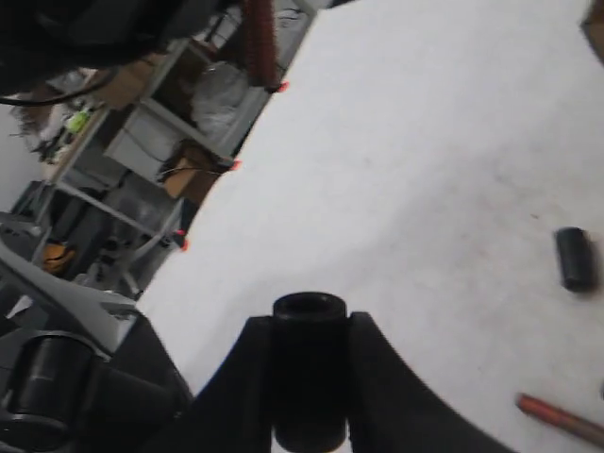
Q: distance between the point at [226, 276] and the black sleeve at [309, 373] (m)? Number only.
=> 0.50
From the camera's point of view, is the point at [226, 276] or the black sleeve at [309, 373] farther away?
=> point at [226, 276]
The point at [201, 365] is less than 1 m from camera, true? True or false?
=> True
Okay, the point at [414, 341] versus the point at [461, 435]: which one's closer to the camera?
=> point at [461, 435]
